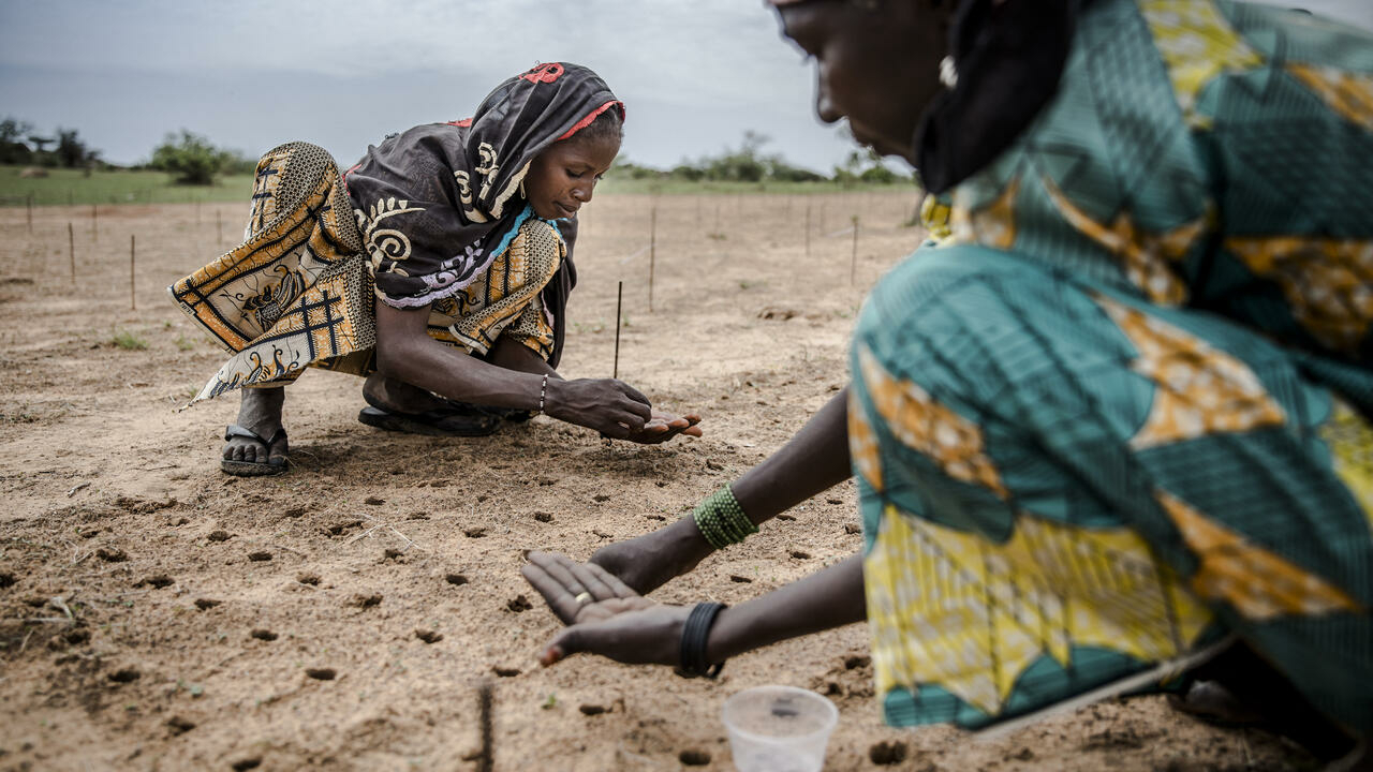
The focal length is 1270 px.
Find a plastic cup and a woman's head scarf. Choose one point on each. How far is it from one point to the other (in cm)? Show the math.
Plastic cup: at (779, 728), depth ~ 128.7 cm
Woman's head scarf: at (469, 186), depth ~ 190.6 cm
Difference across the image ~ 77.1 cm
Depth difference = 190.6 - 128.7 = 61.9 cm
Distance = sqrt(difference across the image**2 + depth difference**2) = sqrt(77.1**2 + 61.9**2) = 98.9 cm
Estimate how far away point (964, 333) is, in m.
1.029
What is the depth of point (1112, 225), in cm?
101.3
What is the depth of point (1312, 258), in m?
1.003
